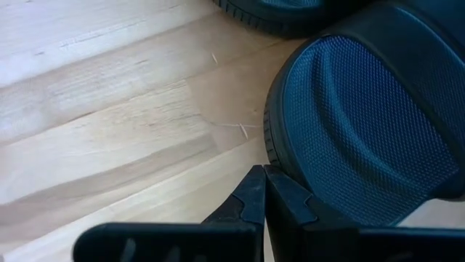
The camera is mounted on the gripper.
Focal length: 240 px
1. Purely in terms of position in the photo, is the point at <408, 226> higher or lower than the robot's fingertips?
Lower.
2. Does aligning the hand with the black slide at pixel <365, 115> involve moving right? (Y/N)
Y.
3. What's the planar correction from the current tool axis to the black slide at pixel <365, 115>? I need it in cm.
Right: 5.4 centimeters and up: 2.4 centimeters.
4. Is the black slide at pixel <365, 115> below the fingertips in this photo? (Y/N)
N.
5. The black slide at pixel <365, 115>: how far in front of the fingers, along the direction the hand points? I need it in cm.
1.4 centimeters.
